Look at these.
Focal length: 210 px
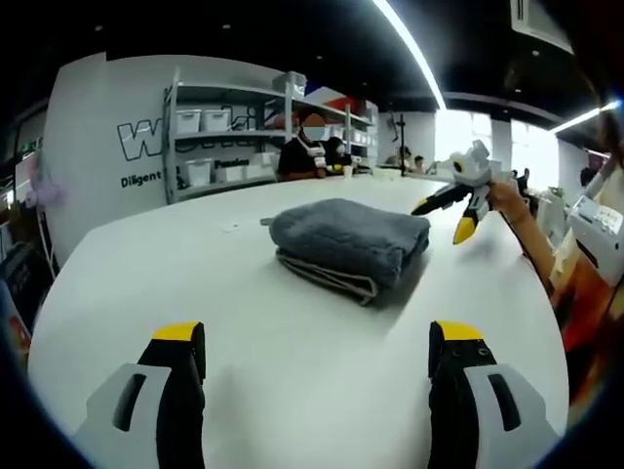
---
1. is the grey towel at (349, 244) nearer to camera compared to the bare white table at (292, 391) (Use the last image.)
No.
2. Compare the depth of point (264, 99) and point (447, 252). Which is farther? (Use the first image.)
Point (264, 99).
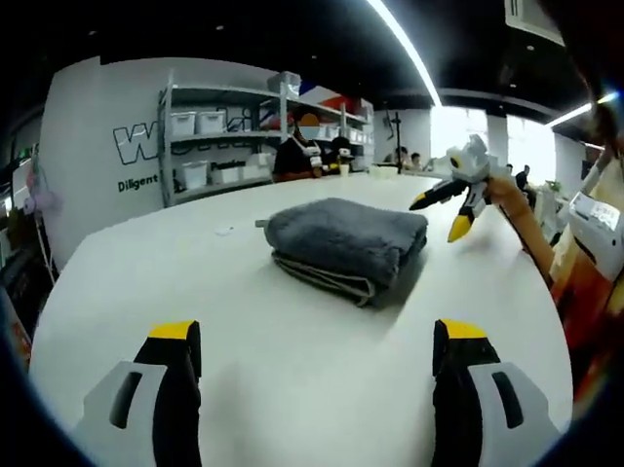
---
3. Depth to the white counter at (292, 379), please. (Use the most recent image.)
118 millimeters.
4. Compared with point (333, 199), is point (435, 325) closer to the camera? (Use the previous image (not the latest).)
Yes.
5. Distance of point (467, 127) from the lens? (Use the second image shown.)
3997 millimeters.
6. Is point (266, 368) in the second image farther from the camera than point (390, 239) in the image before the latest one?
No.
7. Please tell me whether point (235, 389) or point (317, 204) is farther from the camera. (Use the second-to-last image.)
Point (317, 204).
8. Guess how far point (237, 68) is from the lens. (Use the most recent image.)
2230 millimeters.
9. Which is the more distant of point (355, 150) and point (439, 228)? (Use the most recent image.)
Point (355, 150).
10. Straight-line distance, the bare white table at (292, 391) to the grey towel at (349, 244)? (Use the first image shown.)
139 millimeters.
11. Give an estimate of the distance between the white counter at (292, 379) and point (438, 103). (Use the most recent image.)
6096 millimeters.
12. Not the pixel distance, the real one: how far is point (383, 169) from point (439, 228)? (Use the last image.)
1147 millimeters.
